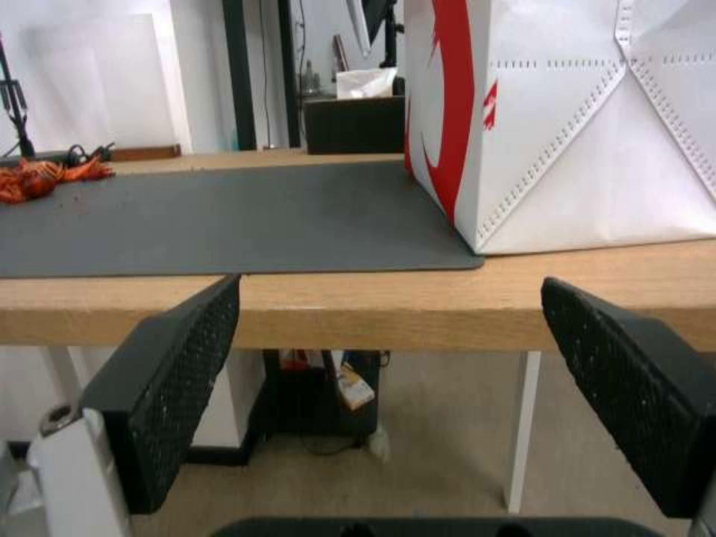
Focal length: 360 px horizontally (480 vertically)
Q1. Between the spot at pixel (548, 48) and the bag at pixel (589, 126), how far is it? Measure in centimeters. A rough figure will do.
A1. 5 cm

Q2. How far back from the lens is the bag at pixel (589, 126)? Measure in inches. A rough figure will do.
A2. 9 in

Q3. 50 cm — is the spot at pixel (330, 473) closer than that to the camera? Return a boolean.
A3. false

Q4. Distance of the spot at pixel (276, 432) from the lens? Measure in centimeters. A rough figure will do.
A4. 123 cm

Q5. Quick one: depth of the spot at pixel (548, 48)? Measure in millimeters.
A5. 209 mm

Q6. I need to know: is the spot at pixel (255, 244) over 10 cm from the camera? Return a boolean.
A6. true

